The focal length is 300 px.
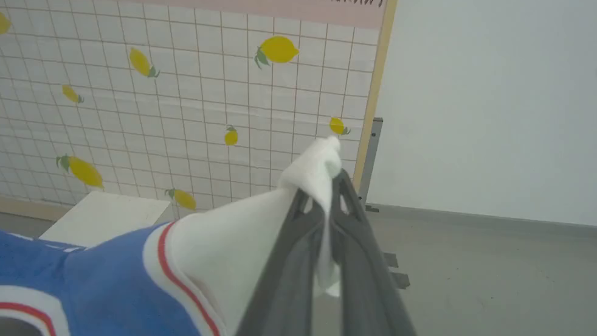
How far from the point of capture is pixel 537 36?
57.0cm

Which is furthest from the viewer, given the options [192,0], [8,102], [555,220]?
[555,220]

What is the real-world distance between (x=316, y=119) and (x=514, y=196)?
2.064 feet

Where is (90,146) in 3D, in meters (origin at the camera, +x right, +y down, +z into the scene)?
(-0.462, -0.048, 0.677)

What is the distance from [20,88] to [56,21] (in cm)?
19.3

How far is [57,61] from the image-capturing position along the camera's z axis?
1.886 ft

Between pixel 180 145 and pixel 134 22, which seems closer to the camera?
pixel 134 22

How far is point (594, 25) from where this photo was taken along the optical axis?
0.542 m

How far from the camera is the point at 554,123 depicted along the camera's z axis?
2.187 ft

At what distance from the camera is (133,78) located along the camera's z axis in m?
0.574

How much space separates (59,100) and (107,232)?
0.959 ft

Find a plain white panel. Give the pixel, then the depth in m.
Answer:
(534, 81), 0.620 m

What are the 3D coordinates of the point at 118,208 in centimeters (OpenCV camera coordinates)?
(-41.6, 9.3, 71.3)

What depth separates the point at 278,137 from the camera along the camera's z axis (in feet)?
1.971

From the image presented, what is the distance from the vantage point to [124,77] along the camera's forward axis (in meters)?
0.575

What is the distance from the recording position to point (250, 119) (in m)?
0.587

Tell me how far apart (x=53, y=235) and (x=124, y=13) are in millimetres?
473

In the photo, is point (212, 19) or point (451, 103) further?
point (451, 103)
